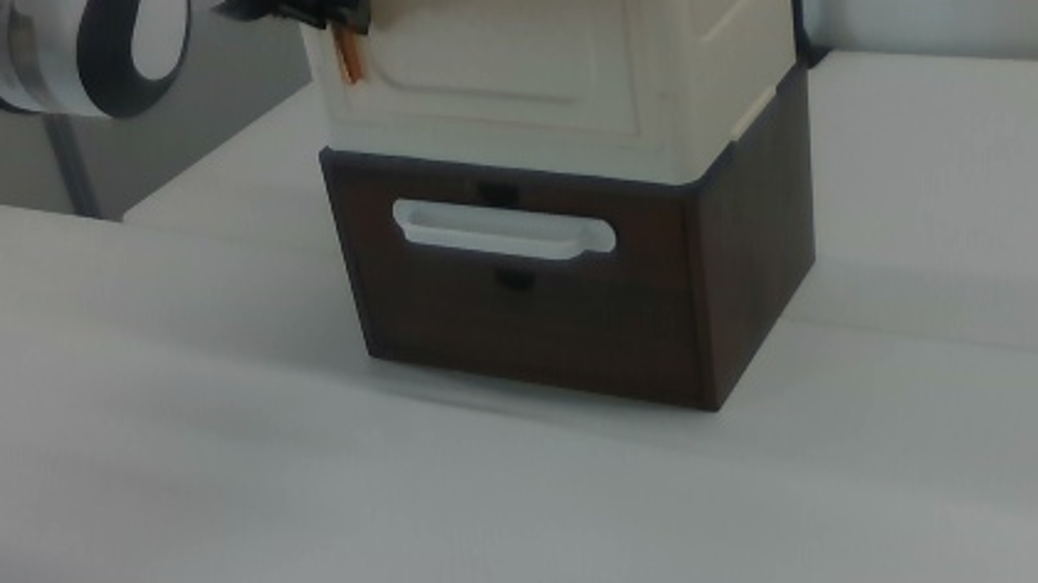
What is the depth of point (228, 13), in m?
1.049
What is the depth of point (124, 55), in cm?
88.6
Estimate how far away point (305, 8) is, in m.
1.099
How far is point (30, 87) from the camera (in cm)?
90.5
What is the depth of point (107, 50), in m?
0.881
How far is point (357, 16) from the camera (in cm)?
111.1
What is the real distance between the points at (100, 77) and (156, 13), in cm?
5.2
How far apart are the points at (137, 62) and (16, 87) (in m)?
0.080
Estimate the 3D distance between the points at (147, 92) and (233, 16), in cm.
16.2
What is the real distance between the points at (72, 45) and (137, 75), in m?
0.040
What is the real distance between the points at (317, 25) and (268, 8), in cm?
13.6
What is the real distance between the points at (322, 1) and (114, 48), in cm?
26.1
